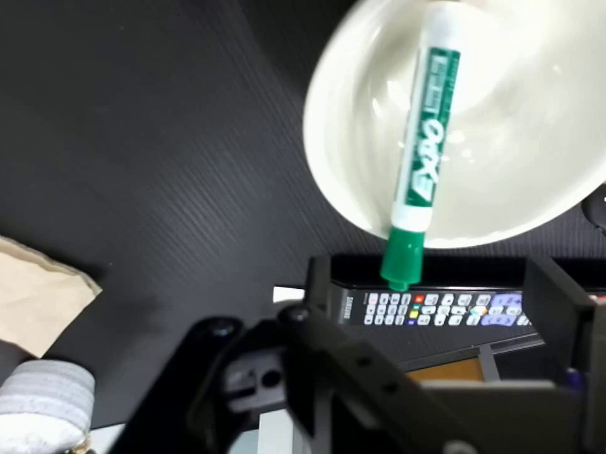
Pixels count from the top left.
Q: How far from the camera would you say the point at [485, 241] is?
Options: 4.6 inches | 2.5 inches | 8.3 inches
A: 8.3 inches
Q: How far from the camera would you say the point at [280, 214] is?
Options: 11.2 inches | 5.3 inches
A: 11.2 inches
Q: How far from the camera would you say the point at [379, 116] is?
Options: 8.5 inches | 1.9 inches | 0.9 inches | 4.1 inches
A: 8.5 inches
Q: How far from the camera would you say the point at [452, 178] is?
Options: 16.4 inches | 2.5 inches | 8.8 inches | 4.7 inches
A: 8.8 inches
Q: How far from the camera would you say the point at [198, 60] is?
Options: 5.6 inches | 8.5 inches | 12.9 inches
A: 8.5 inches
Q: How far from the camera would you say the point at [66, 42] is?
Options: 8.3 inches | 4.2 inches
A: 8.3 inches
